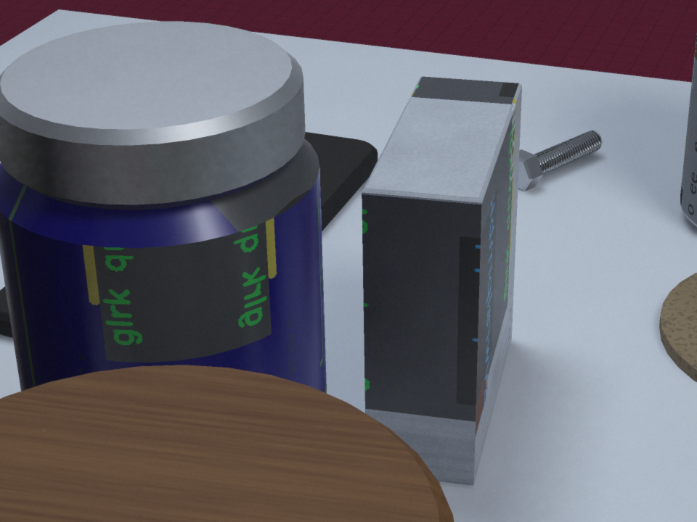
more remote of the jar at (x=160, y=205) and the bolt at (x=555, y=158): bolt
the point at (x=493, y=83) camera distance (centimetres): 40.1
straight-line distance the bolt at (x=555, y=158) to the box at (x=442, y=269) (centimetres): 19.4
